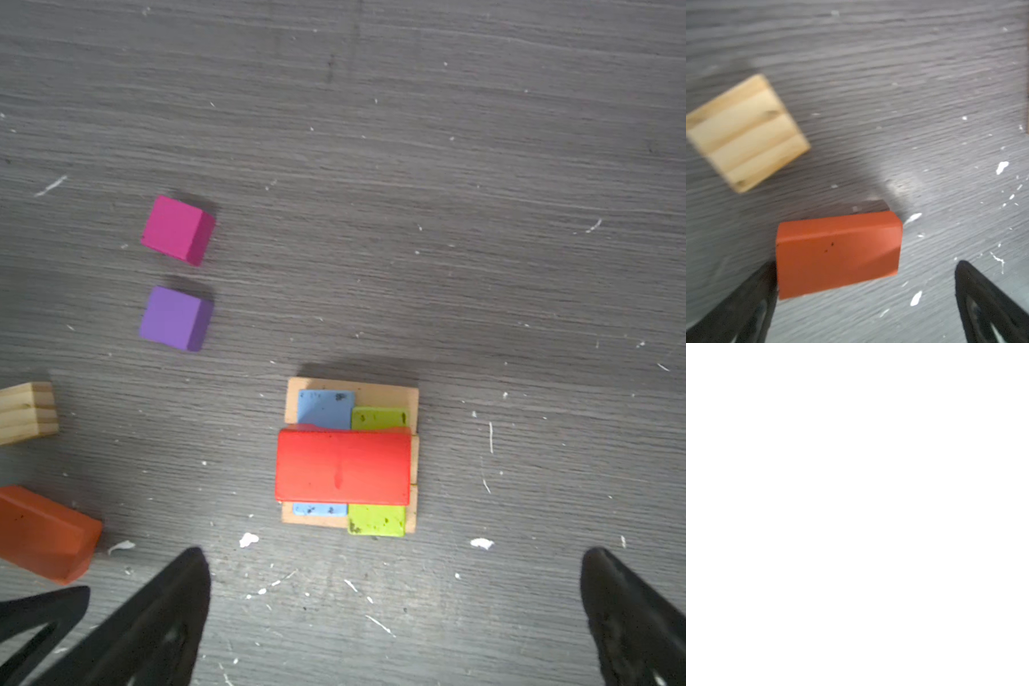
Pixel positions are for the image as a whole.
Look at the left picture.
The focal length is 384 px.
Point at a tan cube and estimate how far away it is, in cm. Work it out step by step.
Pixel: (20, 414)
Opposite edges: (13, 386), (25, 440)
Span in pixels = sqrt((25 - 13)^2 + (440 - 386)^2) = 55 px
Physical span ≈ 3.0 cm
Distance = focal length * physical span / span in pixels = 384 * 3.0 / 55 = 20.9 cm
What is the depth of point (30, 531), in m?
0.21
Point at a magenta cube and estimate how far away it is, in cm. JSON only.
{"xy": [176, 230], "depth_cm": 22.5}
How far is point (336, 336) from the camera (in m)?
0.23
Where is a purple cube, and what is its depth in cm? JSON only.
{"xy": [175, 318], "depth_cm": 22.1}
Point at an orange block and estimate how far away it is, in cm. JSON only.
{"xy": [35, 532], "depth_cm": 21.3}
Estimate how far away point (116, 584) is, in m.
0.23
